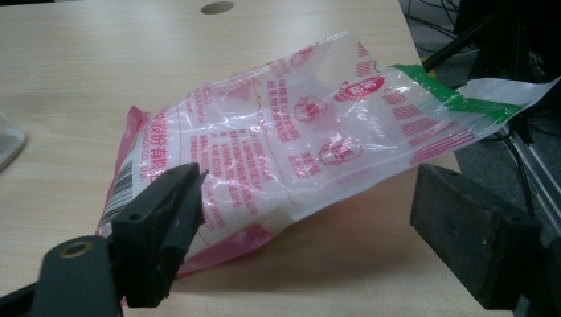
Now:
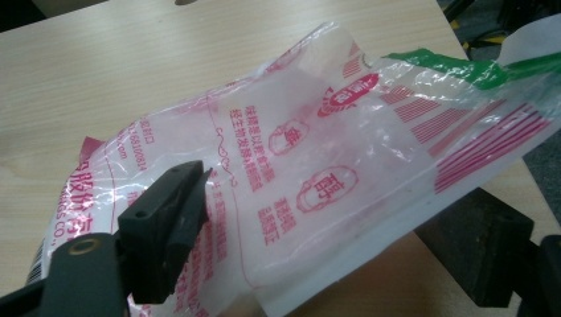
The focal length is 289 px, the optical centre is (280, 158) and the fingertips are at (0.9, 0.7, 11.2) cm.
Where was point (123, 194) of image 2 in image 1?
[187, 138]
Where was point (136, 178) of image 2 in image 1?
[196, 128]
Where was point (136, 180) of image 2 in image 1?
[196, 128]
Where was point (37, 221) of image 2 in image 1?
[76, 167]
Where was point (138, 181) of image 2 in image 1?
[197, 129]
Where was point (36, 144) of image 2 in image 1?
[69, 108]
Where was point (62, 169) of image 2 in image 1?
[97, 130]
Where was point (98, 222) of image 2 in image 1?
[170, 154]
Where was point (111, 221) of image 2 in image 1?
[180, 155]
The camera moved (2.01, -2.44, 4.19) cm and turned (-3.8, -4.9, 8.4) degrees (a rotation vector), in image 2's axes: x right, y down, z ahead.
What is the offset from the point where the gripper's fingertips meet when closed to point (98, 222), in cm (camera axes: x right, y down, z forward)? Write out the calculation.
Match in image 1: (170, 154)
Lens distortion: small
Without the rotation = (170, 154) rotated by (3.8, 4.9, -8.4) degrees = (196, 149)
Disparity in x = 196 - 98 = 98 px
Pixels from centre = 196 - 280 = -84 px
Depth = (focal length · move right - pixels from centre · move ahead) / disparity = (289 · 2.01 - (-84) · 4.19) / 98 = (580.89 - (-351.96)) / 98 = 932.85 / 98 = 9.5 cm
Right of the camera = (x - centre x) · depth / focal length = (98 - 280) · 9.5 / 289 = -6.0 cm
Down from the camera = (y - centre y) · depth / focal length = (222 - 158) · 9.5 / 289 = 2.1 cm
Offset = (right, down, depth) - fingertips = (-6.0, 2.1, 9.5) - (0.9, 0.7, 11.2) = (-6.9, 1.4, -1.7) cm
Between the fingers? no
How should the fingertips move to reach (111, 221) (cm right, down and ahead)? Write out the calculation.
Match in image 1: (180, 155)
Lens distortion: small
Without the rotation = (180, 155) rotated by (3.8, 4.9, -8.4) degrees = (206, 149)
Disparity in x = 206 - 111 = 95 px
Pixels from centre = 206 - 280 = -74 px
Depth = (focal length · move right - pixels from centre · move ahead) / disparity = (289 · 2.01 - (-74) · 4.19) / 95 = (580.89 - (-310.06)) / 95 = 890.95 / 95 = 9.4 cm
Right of the camera = (x - centre x) · depth / focal length = (111 - 280) · 9.4 / 289 = -5.5 cm
Down from the camera = (y - centre y) · depth / focal length = (221 - 158) · 9.4 / 289 = 2.0 cm
Offset = (right, down, depth) - fingertips = (-5.5, 2.0, 9.4) - (0.9, 0.7, 11.2) = (-6.4, 1.3, -1.8) cm
Between the fingers? no
